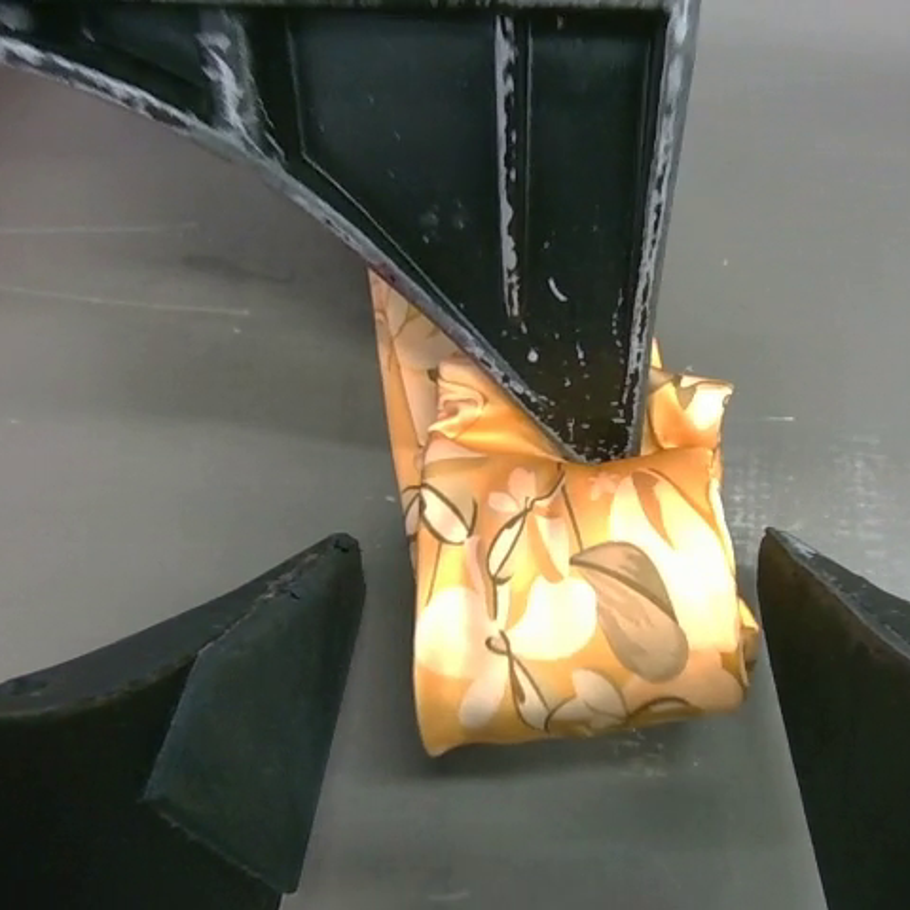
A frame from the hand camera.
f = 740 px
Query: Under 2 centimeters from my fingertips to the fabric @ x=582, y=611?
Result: no
